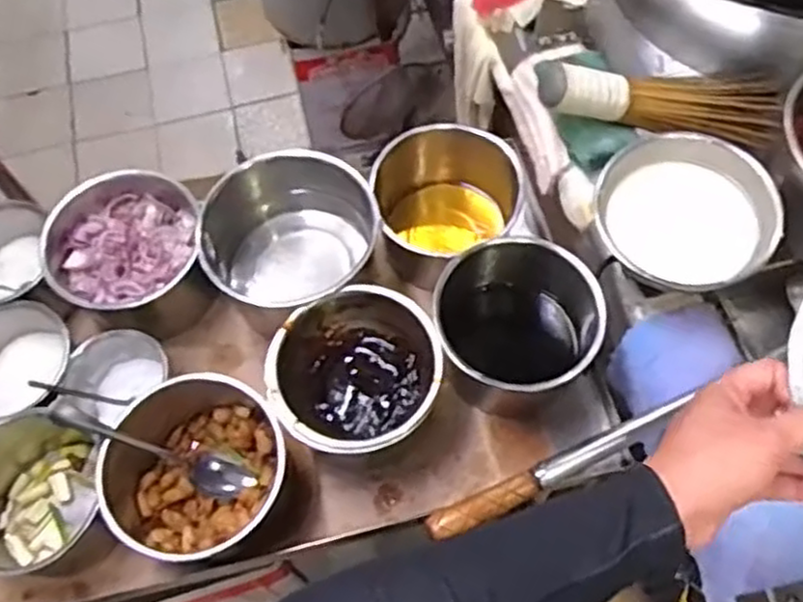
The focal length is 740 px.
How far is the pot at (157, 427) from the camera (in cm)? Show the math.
Edges: (95, 467), (287, 467)
True size: about 17.6 cm
Apparent size = 287 - 95 = 192 px
Distance = focal length * true size / apparent size = 740 * 17.6 / 192 = 67.8 cm
